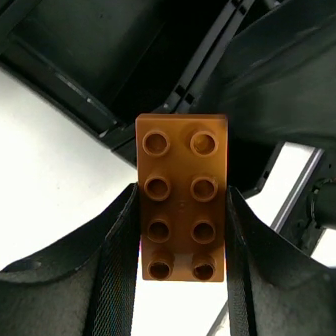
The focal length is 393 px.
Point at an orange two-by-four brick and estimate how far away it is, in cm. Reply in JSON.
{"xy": [181, 198], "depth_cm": 13.7}
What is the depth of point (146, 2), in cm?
34.7
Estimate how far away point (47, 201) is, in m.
0.305
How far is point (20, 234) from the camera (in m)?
0.293
